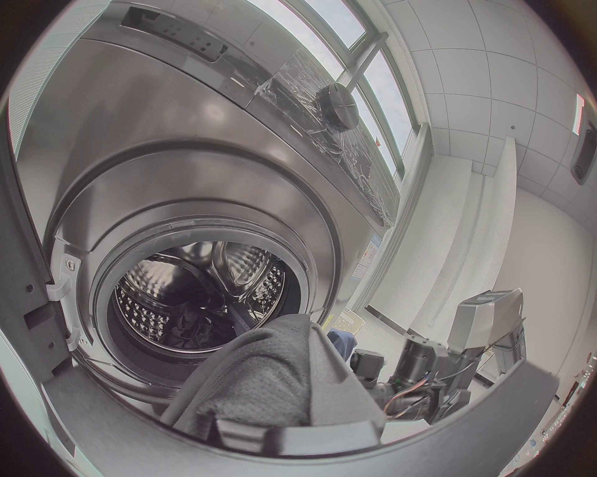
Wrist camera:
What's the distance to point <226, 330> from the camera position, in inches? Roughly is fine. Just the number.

15

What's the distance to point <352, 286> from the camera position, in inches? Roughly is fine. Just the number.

14

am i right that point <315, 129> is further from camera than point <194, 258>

nope

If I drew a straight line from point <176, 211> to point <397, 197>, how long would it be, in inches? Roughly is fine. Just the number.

16

